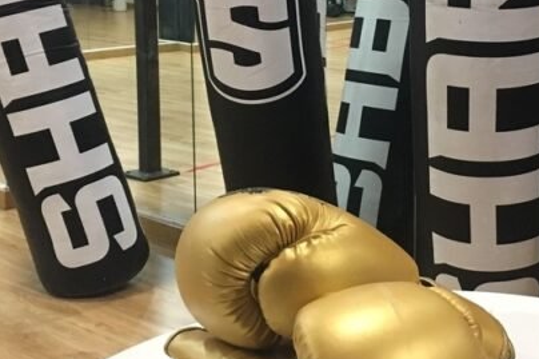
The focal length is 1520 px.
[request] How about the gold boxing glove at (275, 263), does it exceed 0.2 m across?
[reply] no
